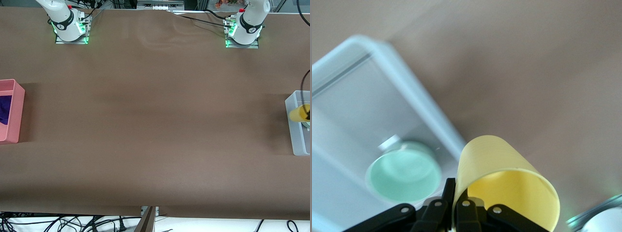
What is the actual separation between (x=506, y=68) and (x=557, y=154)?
239 millimetres

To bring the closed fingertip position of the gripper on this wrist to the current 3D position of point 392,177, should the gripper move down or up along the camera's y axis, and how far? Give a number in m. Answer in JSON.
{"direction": "down", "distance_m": 0.053}

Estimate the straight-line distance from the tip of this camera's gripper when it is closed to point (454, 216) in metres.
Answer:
0.035

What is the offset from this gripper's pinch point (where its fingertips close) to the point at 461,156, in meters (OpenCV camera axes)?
(0.004, -0.026, 0.012)

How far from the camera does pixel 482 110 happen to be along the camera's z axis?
1.131 ft

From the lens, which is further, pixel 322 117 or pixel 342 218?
pixel 342 218

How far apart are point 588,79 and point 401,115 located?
349 mm

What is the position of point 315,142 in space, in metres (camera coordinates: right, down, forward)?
(-0.264, 0.043, 0.320)

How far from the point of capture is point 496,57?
0.307m

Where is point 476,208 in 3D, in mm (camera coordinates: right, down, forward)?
(5, 58, 119)

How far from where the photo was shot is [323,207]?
379 mm

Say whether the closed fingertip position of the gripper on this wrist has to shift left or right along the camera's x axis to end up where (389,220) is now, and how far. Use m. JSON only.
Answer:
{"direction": "left", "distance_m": 0.032}

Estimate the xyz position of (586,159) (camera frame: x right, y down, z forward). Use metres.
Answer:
(0.281, 0.098, 0.442)

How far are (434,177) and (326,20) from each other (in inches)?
11.67

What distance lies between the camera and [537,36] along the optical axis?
0.303m

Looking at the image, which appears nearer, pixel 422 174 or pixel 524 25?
pixel 524 25

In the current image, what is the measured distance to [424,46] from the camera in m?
0.283

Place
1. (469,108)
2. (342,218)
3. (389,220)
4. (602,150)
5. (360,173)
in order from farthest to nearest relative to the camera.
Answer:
(602,150) → (342,218) → (360,173) → (469,108) → (389,220)

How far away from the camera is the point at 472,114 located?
0.345 meters

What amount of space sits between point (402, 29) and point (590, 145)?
0.448m

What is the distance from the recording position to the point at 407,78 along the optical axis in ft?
0.966

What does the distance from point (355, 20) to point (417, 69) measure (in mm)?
103

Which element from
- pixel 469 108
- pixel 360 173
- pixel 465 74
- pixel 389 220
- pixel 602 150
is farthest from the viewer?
pixel 602 150

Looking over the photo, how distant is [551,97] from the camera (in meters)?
0.355

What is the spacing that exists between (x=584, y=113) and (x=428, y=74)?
1.047 ft

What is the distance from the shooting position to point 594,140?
42.0cm

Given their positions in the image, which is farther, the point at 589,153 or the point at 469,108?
the point at 589,153
